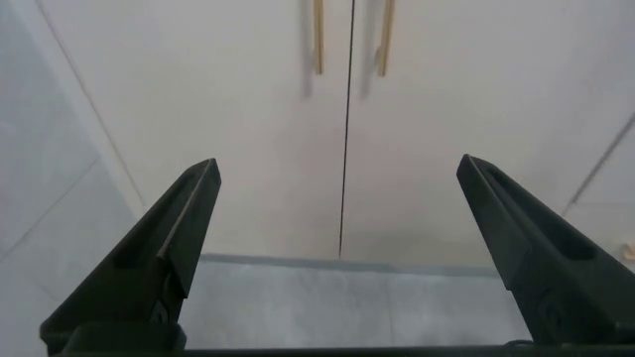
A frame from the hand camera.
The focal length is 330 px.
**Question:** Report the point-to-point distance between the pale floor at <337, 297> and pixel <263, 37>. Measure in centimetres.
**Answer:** Approximately 63.4 cm.

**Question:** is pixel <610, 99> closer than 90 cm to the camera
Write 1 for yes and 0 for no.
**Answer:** 1

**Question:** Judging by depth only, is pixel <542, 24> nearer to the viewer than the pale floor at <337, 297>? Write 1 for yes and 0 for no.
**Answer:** 1

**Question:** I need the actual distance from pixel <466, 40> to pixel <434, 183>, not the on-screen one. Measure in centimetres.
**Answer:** Approximately 24.5 cm.

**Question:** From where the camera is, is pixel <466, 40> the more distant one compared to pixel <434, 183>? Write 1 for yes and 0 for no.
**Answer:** 0

